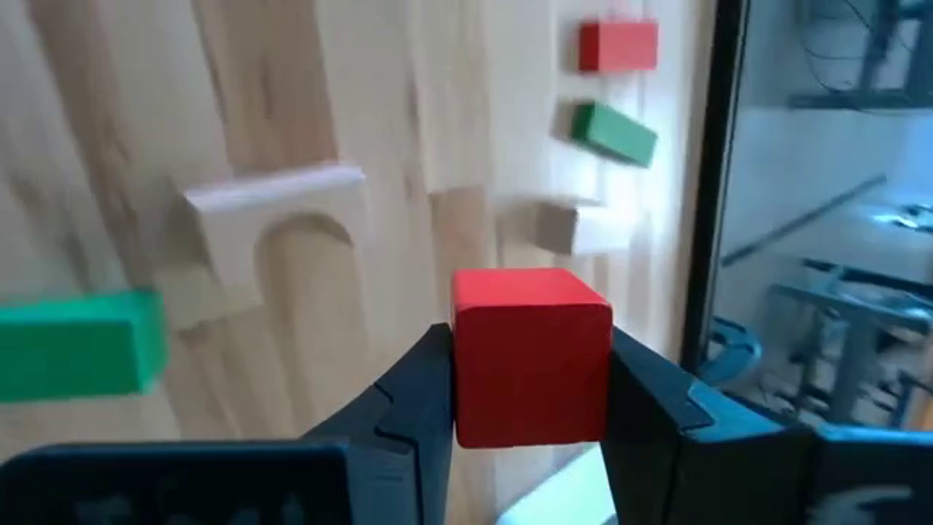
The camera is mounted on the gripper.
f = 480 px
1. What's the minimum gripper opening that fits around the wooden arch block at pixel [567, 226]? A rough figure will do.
3 cm
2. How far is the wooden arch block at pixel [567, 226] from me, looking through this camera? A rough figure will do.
28 cm
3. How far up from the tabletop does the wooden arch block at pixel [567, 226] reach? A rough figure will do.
3 cm
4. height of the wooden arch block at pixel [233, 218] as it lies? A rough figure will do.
3 cm
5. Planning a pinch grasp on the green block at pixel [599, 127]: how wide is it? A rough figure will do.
3 cm
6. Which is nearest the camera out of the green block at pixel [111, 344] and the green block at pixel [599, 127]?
The green block at pixel [111, 344]
